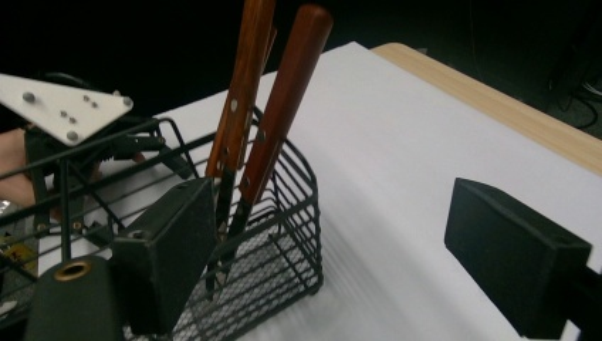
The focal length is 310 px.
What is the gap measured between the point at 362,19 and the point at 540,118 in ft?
3.07

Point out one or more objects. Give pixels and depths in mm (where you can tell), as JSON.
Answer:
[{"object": "basket", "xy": [284, 213]}, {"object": "wooden-handled utensils", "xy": [249, 93], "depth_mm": 157}]

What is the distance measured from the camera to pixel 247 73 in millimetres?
153

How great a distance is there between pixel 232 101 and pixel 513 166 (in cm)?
30.0

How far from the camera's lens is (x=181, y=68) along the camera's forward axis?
0.94 m

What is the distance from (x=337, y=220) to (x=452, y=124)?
0.20 metres

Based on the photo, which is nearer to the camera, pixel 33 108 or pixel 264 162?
pixel 264 162

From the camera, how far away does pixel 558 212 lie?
27.4 centimetres

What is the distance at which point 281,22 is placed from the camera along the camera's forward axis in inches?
39.48

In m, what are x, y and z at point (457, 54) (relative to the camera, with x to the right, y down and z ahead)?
(0.728, -0.534, 1.418)

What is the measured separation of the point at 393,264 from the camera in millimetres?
263

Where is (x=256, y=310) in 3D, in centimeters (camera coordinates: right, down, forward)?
(-3.5, 11.0, 24.2)

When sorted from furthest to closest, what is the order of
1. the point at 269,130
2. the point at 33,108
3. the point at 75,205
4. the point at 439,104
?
the point at 439,104 > the point at 75,205 > the point at 33,108 > the point at 269,130

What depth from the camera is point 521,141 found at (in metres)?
0.34

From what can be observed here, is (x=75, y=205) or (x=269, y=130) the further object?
(x=75, y=205)

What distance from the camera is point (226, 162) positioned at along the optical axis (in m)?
0.17

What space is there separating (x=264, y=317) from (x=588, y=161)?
14.85 inches

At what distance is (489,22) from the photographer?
4.153 feet
